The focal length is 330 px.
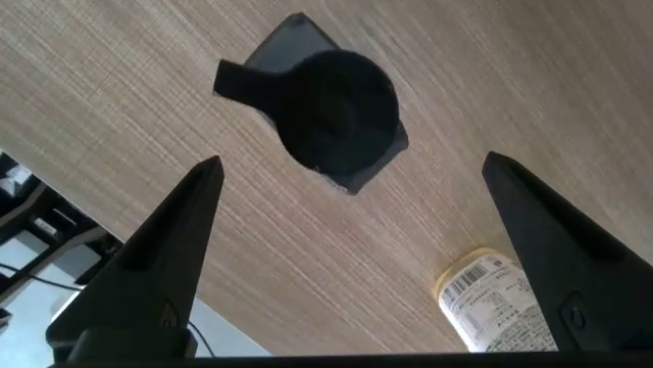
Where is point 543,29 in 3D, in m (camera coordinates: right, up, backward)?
(0.138, 0.097, -0.212)

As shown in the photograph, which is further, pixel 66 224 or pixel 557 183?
pixel 66 224

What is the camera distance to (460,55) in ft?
0.692

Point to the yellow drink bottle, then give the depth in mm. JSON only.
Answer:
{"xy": [494, 296], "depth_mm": 200}

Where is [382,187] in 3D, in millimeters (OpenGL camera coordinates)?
(38, -4, -227)

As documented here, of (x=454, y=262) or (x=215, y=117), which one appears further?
(x=454, y=262)

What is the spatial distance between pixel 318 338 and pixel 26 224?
0.645 m

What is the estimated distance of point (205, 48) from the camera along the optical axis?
197mm

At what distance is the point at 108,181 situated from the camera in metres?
0.210

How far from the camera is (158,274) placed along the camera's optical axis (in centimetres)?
7.3

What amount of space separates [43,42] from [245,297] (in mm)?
198

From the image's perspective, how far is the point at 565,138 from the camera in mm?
229

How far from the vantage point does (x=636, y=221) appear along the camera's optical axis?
25.0cm

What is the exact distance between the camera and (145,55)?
19.6 cm

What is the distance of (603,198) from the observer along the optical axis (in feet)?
0.797

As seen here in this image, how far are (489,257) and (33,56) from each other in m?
0.308

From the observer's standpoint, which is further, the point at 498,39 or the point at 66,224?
the point at 66,224

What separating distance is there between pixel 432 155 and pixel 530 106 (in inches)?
2.86
